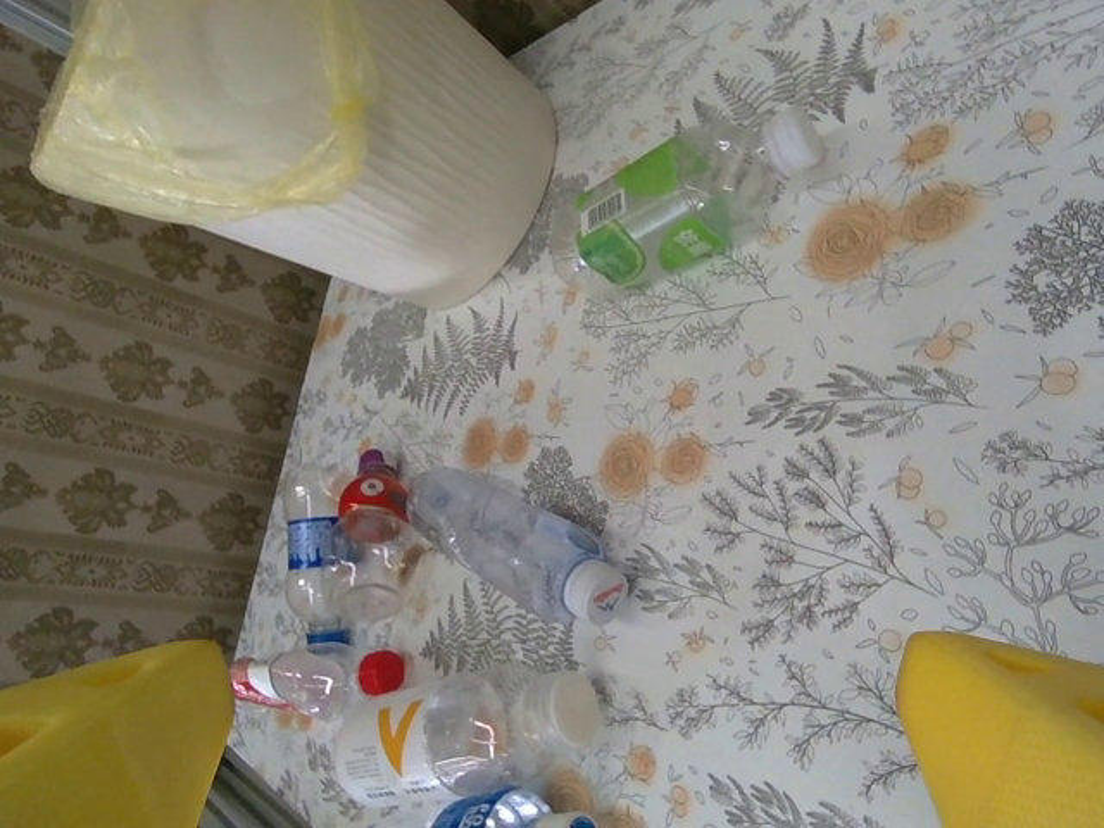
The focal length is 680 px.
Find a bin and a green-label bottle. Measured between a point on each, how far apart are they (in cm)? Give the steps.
Bin: at (309, 137), depth ~ 40.5 cm
Green-label bottle: at (683, 207), depth ~ 35.6 cm
Offset across the image ~ 22.5 cm
Depth offset = 40.5 - 35.6 = 4.9 cm
Total distance = sqrt(offset across the image**2 + depth offset**2) = sqrt(22.5**2 + 4.9**2) = 23.0 cm
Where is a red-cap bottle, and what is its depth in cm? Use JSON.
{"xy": [314, 683], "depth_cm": 51.2}
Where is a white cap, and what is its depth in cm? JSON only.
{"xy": [597, 590], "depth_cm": 35.0}
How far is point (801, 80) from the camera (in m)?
0.391
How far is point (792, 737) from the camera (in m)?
0.298
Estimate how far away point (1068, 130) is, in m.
0.284
